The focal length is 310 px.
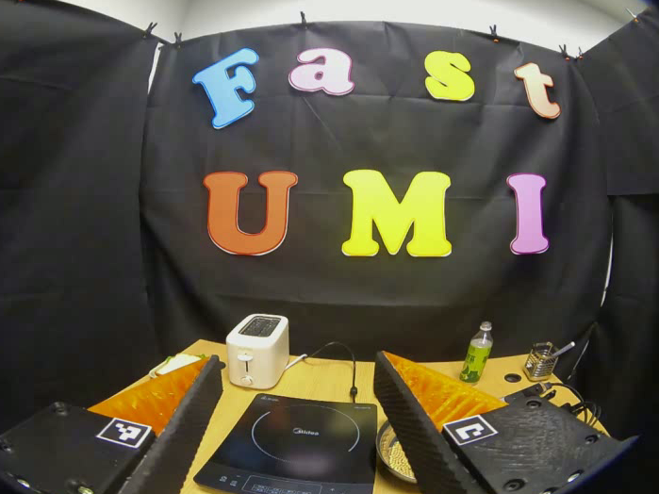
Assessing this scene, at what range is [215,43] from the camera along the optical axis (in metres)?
0.85

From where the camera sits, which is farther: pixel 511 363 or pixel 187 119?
pixel 187 119

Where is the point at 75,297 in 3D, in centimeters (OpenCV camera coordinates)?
(-74.2, 18.7, 64.9)

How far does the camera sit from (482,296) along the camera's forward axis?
2.849 ft

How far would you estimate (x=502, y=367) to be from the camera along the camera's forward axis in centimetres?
65.2

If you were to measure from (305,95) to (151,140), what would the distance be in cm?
59.2

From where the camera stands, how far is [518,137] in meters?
0.81

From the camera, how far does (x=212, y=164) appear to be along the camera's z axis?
911 mm

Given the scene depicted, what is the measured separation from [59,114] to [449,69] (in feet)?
4.21

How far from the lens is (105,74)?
24.90 inches

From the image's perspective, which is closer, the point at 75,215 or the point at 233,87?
the point at 75,215

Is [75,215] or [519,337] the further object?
[519,337]

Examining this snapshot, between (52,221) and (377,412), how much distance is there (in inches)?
38.63

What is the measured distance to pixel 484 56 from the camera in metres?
0.79

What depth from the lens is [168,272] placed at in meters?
0.95

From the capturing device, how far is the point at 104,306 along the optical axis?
74.2 centimetres

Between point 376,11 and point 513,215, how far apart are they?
3.241 feet

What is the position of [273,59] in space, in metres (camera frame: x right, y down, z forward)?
(-0.179, -0.739, 0.849)

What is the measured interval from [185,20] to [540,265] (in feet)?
5.99

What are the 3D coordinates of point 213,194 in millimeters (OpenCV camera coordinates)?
(-374, -191, 909)

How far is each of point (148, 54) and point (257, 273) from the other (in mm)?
1047
